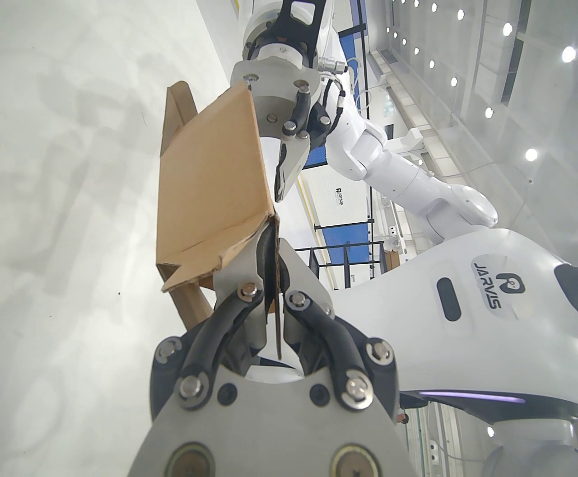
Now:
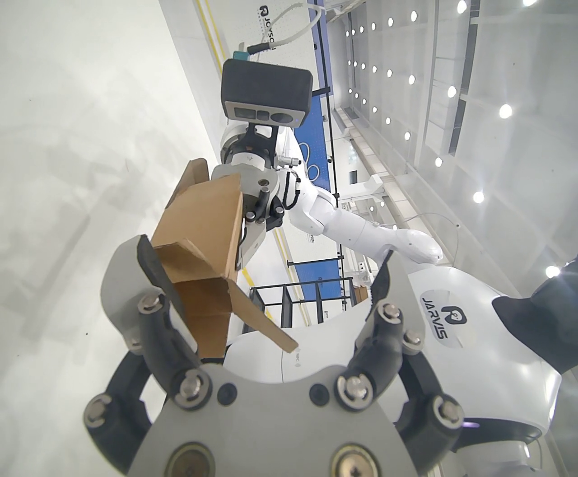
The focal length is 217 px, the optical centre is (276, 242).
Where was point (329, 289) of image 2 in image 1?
[358, 253]
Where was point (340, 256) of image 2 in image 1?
[370, 220]
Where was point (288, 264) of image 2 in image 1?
[315, 227]
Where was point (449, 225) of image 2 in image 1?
[495, 186]
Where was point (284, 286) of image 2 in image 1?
[311, 250]
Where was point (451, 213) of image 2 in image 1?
[499, 172]
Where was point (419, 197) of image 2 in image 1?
[464, 154]
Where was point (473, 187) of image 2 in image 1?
[526, 143]
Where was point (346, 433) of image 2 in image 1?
on the gripper
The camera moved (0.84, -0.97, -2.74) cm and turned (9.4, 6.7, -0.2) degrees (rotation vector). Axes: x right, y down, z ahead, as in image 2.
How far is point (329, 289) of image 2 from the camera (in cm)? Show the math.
Same point in image 1: (358, 253)
Lens distortion: small
Corrected for the turn = (358, 253) rotated by (-9.4, -6.7, 0.2) degrees = (331, 289)
Parallax in x = 331 - 329 = 2 px, too small to triangulate
Depth: about 329.1 cm
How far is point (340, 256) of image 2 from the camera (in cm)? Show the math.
Same point in image 1: (370, 220)
Lens distortion: small
Corrected for the turn = (370, 220) rotated by (-9.4, -6.7, 0.2) degrees = (341, 256)
Parallax in x = 341 - 340 = 1 px, too small to triangulate
Depth: about 393.9 cm
